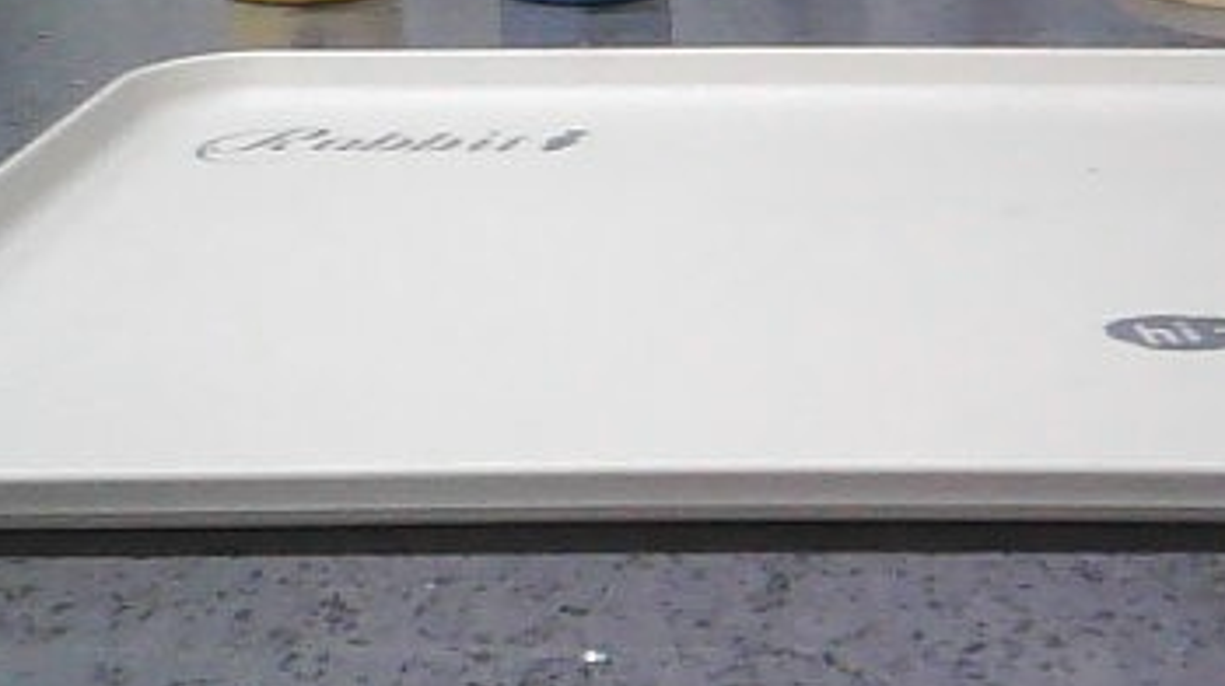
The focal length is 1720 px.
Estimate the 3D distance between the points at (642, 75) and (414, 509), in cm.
26.5
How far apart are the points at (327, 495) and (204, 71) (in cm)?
27.6
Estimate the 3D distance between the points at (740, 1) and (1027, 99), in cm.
30.9
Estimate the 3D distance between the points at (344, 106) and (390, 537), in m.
0.259
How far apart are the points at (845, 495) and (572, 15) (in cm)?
41.3
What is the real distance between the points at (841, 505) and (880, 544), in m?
0.012
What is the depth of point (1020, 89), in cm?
50.2
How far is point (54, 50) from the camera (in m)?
0.869
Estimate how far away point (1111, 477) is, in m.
0.262
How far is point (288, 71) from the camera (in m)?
0.503
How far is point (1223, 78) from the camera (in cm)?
50.2
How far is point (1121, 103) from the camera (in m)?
0.500
